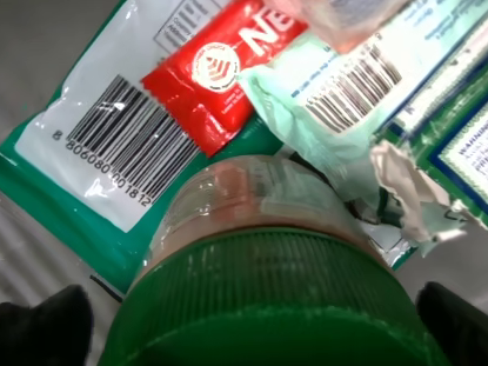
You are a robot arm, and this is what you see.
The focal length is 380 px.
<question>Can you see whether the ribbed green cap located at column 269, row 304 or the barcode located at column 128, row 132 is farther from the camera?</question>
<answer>barcode</answer>
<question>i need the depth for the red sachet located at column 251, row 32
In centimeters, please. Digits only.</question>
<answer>11.5</answer>
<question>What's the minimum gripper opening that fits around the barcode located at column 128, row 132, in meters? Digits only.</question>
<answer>0.036</answer>
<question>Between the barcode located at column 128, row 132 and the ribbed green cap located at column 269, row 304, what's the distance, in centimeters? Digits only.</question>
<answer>9.3</answer>
